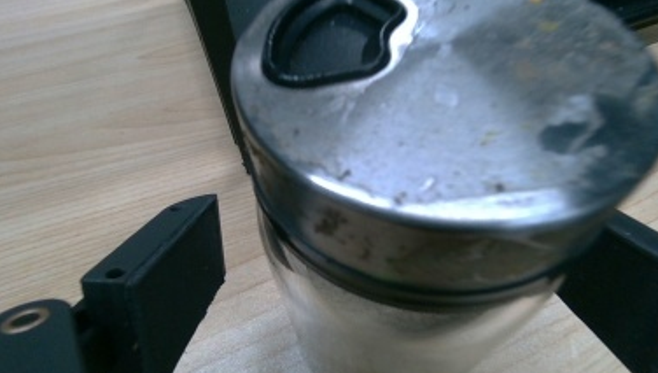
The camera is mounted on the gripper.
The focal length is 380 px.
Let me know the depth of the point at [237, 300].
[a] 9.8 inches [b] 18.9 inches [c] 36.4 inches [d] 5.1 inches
d

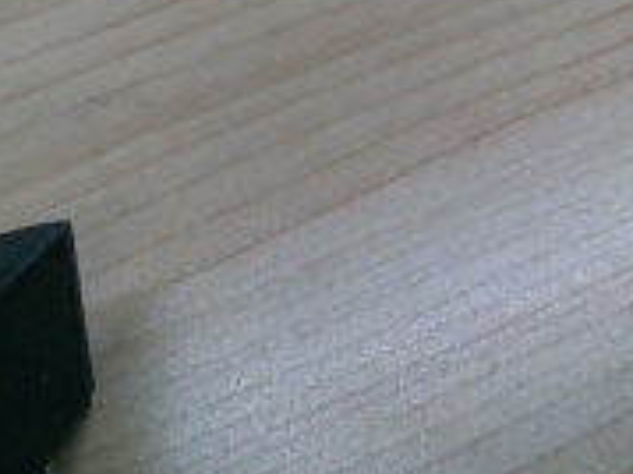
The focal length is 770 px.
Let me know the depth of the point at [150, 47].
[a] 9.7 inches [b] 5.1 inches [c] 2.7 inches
b

